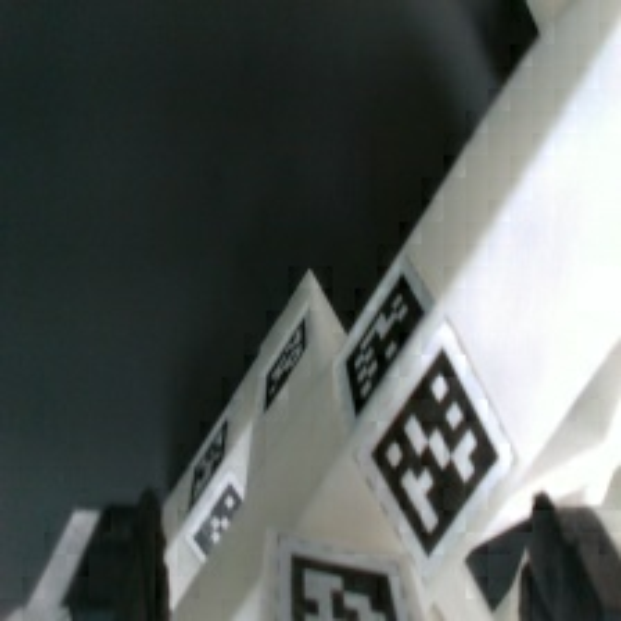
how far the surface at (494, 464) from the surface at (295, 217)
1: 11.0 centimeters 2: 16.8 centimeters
1
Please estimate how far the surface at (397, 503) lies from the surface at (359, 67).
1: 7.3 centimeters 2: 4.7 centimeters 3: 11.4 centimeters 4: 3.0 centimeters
3
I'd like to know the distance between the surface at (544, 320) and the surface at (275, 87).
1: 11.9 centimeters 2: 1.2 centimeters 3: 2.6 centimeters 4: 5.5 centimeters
1
